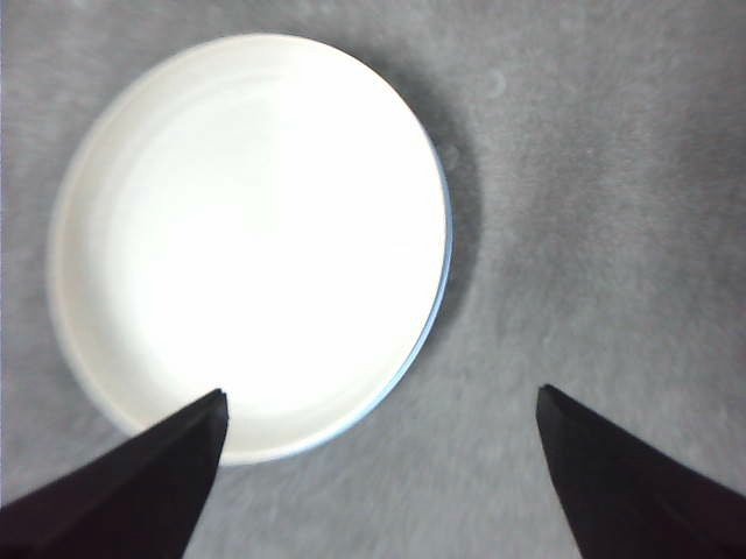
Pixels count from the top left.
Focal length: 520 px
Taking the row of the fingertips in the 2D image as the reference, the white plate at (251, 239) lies above it.
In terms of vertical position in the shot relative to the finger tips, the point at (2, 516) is further down.
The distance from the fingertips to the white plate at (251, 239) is 18.1cm.
